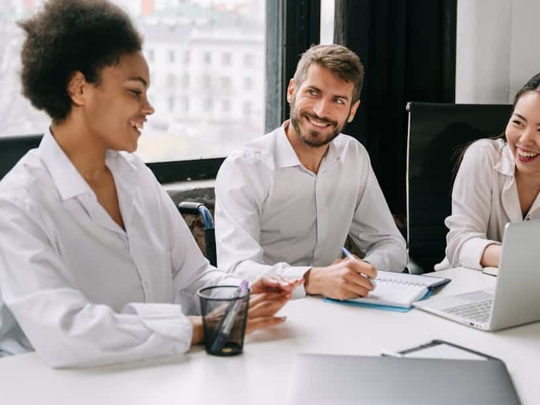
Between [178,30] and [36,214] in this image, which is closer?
[36,214]

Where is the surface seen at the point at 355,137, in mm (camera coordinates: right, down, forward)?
(340, -260, 2926)

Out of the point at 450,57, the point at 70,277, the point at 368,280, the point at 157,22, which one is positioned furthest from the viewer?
the point at 450,57

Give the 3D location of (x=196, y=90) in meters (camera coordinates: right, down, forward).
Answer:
(-0.27, -0.40, 2.67)

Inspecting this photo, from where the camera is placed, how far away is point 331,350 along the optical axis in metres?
1.30

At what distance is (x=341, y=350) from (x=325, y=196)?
0.99 metres

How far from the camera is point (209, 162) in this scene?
9.05ft

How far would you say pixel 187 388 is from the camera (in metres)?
1.13

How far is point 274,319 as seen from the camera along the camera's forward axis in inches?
54.9

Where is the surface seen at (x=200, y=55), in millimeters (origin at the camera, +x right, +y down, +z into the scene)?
(-250, -528, 2664)

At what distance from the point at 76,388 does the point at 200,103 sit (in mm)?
1700

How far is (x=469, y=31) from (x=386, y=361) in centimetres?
228

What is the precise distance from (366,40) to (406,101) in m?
0.33

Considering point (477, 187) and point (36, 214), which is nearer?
point (36, 214)

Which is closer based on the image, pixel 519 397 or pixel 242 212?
pixel 519 397

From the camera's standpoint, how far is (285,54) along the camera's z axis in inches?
111

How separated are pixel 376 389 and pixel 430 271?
147 cm

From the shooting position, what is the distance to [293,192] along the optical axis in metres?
2.21

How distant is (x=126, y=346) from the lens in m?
1.23

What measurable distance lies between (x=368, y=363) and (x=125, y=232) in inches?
23.3

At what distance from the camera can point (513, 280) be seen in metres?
1.39

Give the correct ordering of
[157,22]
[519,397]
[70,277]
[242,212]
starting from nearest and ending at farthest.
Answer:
[519,397]
[70,277]
[242,212]
[157,22]

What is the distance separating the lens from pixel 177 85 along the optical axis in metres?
2.61
